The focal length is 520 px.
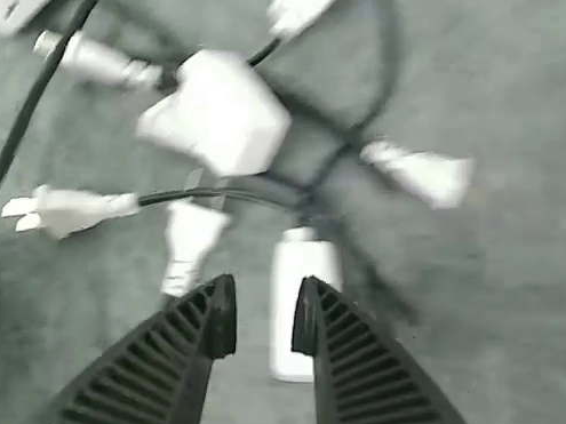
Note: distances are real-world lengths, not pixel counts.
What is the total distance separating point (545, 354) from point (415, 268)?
0.188 ft

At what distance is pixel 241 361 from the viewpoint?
20.9 centimetres

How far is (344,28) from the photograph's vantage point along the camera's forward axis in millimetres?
231

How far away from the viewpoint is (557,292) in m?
0.209

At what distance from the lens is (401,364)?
0.324ft

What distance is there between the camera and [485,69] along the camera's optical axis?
0.748ft

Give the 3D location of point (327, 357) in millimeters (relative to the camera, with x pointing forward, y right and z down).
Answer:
(102, 9, 28)

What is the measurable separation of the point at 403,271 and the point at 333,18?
4.52 inches

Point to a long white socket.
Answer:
(296, 278)

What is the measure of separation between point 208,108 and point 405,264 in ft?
0.333

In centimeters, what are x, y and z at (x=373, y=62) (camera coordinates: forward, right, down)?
(22.9, 4.0, -6.6)

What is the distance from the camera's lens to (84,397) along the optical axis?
87 millimetres

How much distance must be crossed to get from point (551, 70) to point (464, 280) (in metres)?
0.099

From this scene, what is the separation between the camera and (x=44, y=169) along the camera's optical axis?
0.217 metres

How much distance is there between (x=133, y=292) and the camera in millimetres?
208
